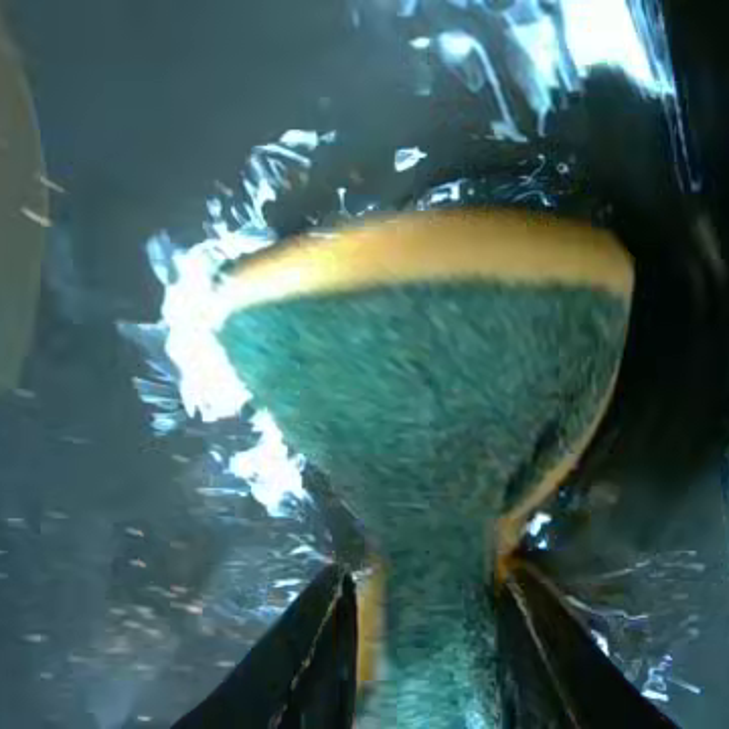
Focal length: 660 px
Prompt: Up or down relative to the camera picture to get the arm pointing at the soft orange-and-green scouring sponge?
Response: up

